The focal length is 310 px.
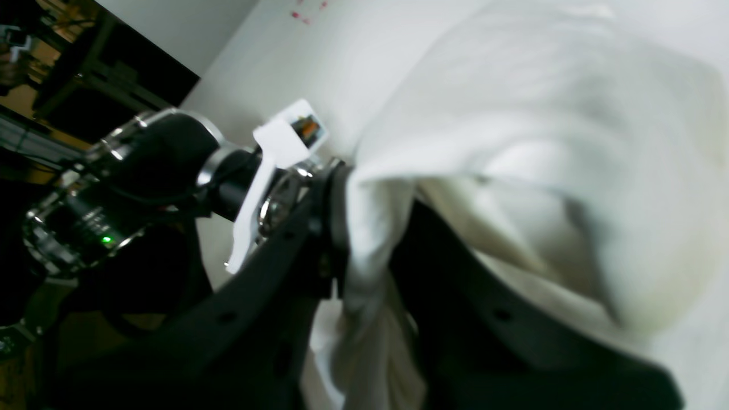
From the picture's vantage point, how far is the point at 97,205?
0.218m

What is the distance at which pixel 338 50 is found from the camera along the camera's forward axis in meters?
0.433

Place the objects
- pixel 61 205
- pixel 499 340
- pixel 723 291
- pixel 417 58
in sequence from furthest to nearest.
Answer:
pixel 417 58 > pixel 61 205 > pixel 723 291 > pixel 499 340

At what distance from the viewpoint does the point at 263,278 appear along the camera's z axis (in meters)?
0.069

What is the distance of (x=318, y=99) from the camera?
419mm

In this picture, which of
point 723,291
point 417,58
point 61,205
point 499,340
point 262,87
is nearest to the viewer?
point 499,340

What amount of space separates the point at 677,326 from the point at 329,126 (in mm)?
348

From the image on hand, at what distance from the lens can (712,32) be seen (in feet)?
0.704

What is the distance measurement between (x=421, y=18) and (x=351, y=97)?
0.402ft

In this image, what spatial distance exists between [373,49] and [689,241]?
1.170 feet

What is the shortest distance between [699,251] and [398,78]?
0.292 meters

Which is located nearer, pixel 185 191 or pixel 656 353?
pixel 656 353

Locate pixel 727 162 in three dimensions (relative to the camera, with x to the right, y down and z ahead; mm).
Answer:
(201, -24, 169)

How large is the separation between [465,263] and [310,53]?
474mm

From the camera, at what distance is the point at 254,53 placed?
55.9 cm

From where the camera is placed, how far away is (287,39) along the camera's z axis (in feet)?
1.692

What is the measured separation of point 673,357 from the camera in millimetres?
155

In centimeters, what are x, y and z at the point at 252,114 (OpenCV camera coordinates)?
(-17.8, -14.4, 49.3)

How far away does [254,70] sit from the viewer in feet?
1.766

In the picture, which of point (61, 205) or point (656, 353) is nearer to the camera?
point (656, 353)

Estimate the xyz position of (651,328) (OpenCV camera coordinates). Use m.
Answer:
(0.146, 0.063, 0.158)

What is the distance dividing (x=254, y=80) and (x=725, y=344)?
0.599 metres
